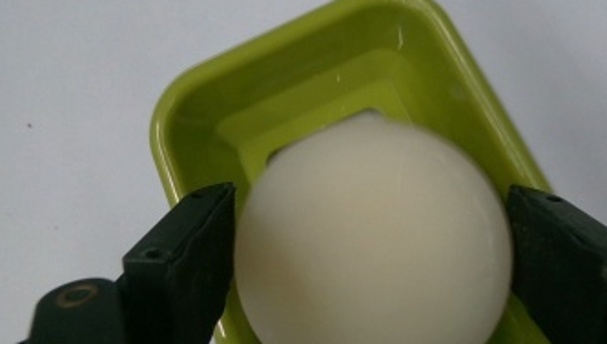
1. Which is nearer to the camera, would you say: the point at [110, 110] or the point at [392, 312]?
the point at [392, 312]
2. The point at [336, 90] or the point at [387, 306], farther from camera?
the point at [336, 90]
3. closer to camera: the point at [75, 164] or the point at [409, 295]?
the point at [409, 295]
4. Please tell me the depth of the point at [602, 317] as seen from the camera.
6.0 cm
